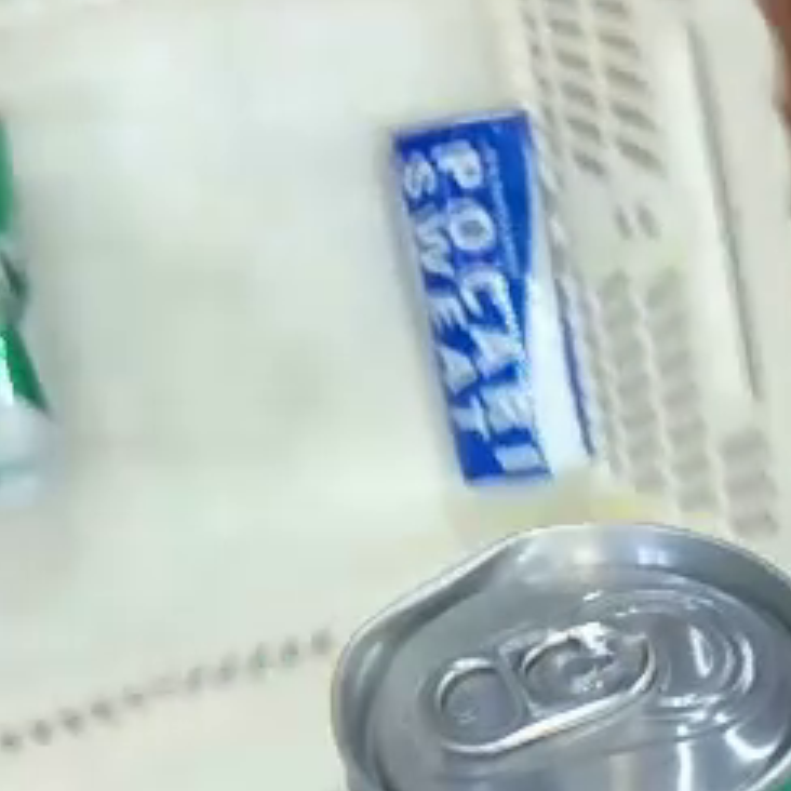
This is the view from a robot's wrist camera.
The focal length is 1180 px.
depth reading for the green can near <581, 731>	120 millimeters
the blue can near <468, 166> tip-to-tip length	130 millimeters
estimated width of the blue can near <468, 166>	47 millimeters
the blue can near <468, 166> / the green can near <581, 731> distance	311 millimeters
